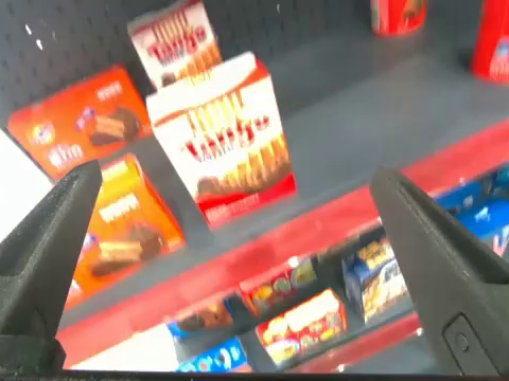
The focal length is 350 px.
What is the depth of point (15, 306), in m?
0.069
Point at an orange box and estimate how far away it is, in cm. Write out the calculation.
Location: (76, 126)
Edge pixels: (27, 150), (139, 95)
Apparent size = sqrt((139 - 27)**2 + (150 - 95)**2) = 125 px
Actual size ~ 16.7 cm
Distance = focal length * actual size / apparent size = 350 * 16.7 / 125 = 46.8 cm
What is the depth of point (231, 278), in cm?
34.0
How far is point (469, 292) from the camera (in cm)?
7.3
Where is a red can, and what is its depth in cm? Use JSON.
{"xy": [397, 15], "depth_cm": 45.6}
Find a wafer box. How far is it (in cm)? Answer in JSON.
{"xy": [213, 111], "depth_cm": 25.4}
